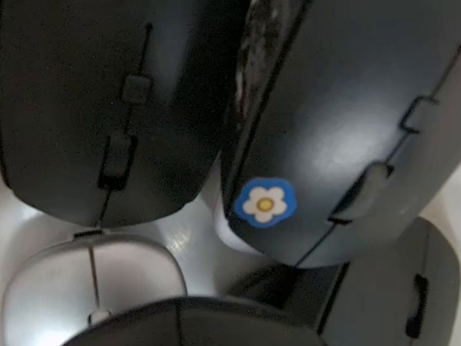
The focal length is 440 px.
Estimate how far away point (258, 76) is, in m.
0.081
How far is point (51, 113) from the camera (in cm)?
9.2
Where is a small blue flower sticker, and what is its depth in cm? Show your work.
Location: (267, 199)
Endpoints: (236, 203), (296, 203)
Size in pixels = 296 - 236 = 60 px
True size ≈ 1.3 cm
Distance from the camera = focal length × true size / size in pixels = 440 × 1.3 / 60 = 9.5 cm
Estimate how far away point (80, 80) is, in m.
0.088
